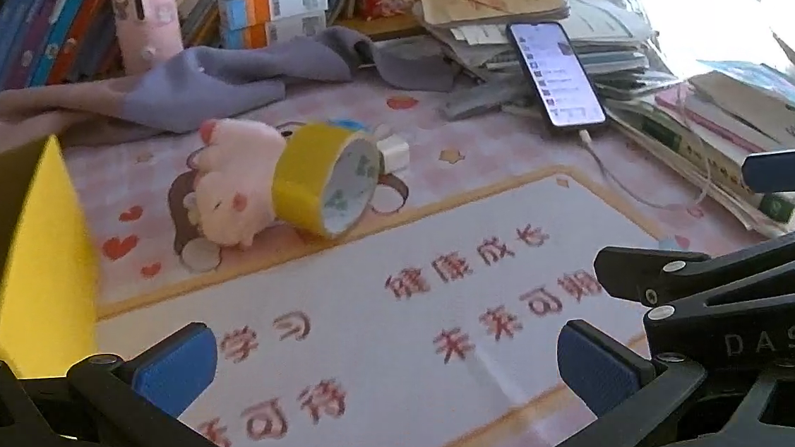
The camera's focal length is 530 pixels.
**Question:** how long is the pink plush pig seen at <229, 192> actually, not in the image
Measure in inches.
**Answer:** Approx. 4.0 in.

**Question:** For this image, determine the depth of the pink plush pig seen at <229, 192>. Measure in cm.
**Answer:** Approx. 37.7 cm.

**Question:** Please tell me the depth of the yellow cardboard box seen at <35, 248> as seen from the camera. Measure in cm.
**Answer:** Approx. 24.8 cm.

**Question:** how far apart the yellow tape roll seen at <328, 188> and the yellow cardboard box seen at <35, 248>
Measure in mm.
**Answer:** Approx. 221 mm.

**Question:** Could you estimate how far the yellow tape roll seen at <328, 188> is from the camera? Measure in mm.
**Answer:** Approx. 404 mm.

